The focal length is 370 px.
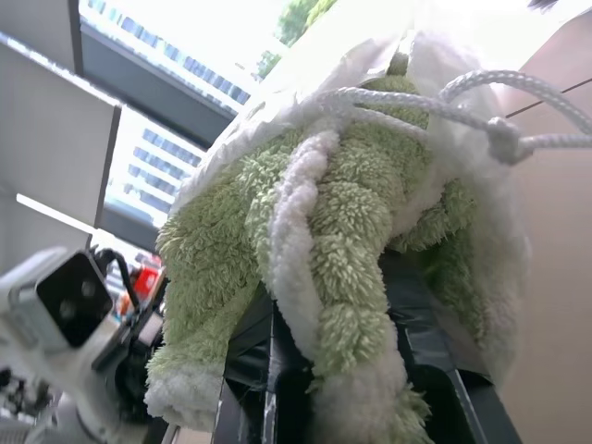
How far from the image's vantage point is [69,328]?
0.561ft

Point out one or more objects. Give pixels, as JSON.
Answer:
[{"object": "cord", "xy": [436, 101]}]

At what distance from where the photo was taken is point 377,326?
0.055 metres

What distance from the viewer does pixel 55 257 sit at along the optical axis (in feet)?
0.582

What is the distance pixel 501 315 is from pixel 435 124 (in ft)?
0.144

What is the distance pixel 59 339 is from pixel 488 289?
0.592 feet

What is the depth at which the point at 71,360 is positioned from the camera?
17.5 centimetres

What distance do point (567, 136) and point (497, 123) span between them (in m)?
0.014

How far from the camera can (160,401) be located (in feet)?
0.296

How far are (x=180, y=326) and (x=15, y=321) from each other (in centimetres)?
12.4

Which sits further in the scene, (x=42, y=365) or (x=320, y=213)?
(x=42, y=365)

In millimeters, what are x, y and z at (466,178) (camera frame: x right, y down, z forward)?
(36, -9, 74)

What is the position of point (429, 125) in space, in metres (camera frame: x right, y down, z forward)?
(0.027, -0.019, 0.072)

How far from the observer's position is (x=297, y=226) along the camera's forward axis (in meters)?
0.060

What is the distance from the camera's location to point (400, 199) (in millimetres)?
70

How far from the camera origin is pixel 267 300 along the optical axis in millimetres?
66

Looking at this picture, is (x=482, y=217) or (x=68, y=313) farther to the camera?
(x=68, y=313)

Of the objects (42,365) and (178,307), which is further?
(42,365)
